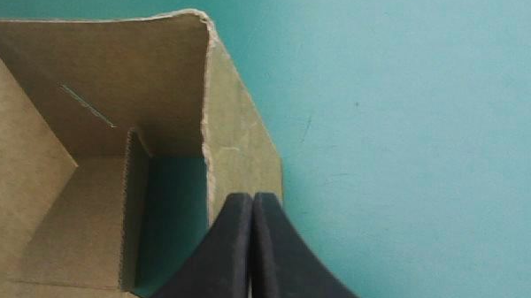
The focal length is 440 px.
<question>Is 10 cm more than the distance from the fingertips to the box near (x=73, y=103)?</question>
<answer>no</answer>
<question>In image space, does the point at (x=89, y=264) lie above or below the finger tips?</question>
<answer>below</answer>
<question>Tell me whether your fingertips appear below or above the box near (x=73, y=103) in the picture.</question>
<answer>below</answer>
